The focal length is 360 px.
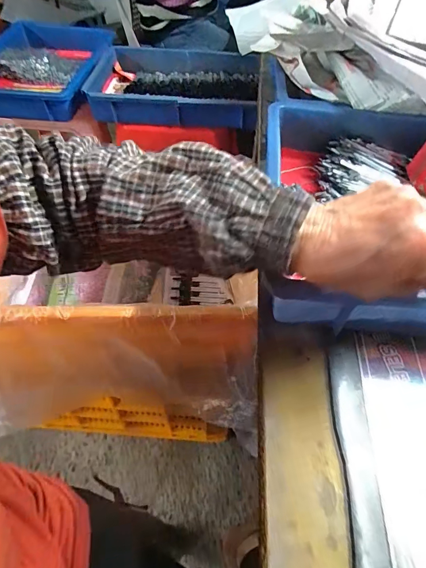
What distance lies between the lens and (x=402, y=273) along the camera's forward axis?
20.4cm

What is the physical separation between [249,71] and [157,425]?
0.917 meters

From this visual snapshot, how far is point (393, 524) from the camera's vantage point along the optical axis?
0.246 metres

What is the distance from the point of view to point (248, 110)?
0.764 meters

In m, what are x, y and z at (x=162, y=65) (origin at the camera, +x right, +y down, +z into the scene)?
(-0.134, -0.584, 0.914)

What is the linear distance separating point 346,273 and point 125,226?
15.2 centimetres

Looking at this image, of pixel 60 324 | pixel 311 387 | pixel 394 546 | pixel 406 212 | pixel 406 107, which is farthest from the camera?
pixel 60 324

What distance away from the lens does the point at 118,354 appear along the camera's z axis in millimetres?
556

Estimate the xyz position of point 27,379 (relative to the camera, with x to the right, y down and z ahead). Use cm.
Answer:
(-29.5, 14.9, 60.7)

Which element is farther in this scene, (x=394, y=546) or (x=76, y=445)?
(x=76, y=445)

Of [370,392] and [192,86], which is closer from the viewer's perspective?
[370,392]

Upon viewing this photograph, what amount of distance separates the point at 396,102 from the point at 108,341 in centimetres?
48.9

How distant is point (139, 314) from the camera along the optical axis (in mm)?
479

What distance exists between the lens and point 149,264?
2.567 feet

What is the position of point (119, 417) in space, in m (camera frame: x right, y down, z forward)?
(-0.199, 0.283, 0.816)

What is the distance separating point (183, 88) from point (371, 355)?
2.783ft

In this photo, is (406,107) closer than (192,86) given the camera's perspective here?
Yes

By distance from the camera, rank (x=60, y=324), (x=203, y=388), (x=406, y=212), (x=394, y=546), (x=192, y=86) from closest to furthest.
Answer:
(x=406, y=212), (x=394, y=546), (x=60, y=324), (x=203, y=388), (x=192, y=86)

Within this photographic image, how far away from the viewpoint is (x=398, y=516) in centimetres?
24.9

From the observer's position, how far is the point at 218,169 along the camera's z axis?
234mm

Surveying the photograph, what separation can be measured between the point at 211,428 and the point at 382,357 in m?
0.619

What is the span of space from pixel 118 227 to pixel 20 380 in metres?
0.467

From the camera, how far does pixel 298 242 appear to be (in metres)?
0.219
